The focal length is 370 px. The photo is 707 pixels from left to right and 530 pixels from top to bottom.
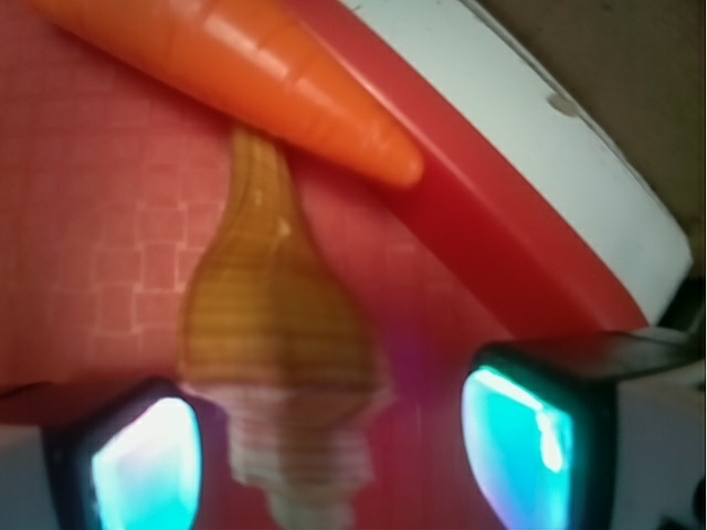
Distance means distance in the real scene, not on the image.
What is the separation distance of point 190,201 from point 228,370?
3.5 centimetres

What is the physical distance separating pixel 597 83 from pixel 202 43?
94 millimetres

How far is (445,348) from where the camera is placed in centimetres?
7.7

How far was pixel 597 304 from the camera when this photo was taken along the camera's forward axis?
64 millimetres

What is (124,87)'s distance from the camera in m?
0.074

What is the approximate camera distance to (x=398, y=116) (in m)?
0.063

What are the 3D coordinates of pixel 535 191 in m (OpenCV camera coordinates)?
(0.036, -0.014, 0.065)

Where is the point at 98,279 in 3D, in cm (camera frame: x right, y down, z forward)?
(-4.7, 0.2, 7.0)

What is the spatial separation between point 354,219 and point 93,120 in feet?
0.192

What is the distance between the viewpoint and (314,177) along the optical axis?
0.252 feet

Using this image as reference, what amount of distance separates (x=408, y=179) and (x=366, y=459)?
5.5cm

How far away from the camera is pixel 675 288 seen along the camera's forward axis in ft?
0.305

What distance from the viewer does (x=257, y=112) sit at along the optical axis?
0.061 m

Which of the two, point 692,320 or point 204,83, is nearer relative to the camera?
point 204,83

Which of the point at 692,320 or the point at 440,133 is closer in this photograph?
the point at 440,133

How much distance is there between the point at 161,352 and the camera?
0.070 m

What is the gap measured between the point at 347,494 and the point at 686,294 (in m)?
0.107

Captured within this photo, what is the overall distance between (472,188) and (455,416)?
0.153 ft

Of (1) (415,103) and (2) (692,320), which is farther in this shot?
(2) (692,320)

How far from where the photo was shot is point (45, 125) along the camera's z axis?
71 millimetres

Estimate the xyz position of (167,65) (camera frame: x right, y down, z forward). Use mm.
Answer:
(-29, -35, 60)
